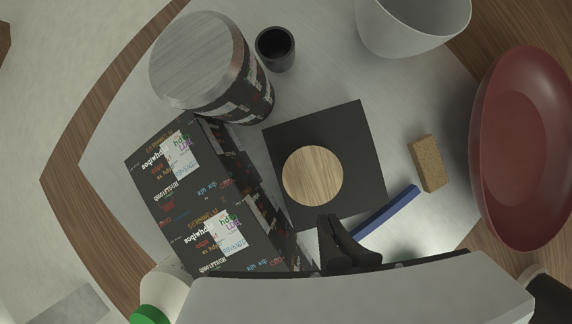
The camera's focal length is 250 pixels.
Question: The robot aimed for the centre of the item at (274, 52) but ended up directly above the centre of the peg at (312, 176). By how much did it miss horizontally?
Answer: 11 centimetres

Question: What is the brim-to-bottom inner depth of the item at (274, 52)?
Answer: 4 centimetres

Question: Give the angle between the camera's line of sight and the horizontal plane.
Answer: 84°

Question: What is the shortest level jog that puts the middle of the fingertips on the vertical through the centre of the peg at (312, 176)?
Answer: 3 centimetres

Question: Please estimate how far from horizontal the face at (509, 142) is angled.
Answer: 0°

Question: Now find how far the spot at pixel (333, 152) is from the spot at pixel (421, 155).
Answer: 9 centimetres

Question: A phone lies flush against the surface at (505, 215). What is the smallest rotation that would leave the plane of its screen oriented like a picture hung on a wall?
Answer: 63°

